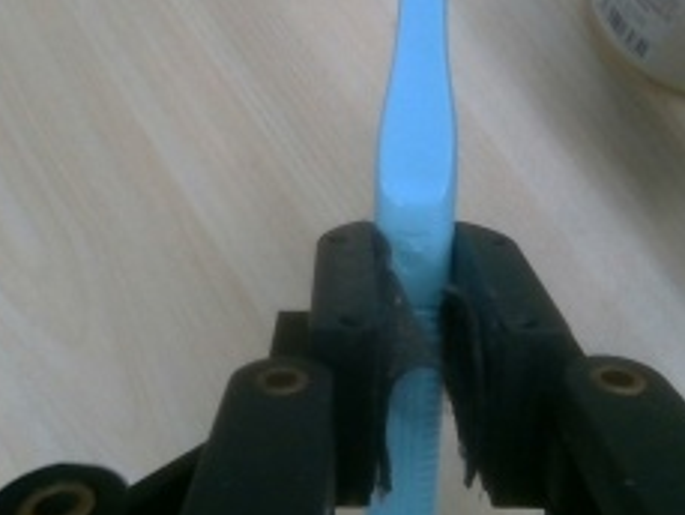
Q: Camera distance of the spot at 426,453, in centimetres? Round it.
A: 9
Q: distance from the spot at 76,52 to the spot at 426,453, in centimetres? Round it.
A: 17
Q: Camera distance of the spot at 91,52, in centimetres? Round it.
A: 20
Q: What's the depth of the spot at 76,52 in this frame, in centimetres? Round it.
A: 20
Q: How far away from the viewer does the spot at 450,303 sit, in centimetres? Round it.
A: 9
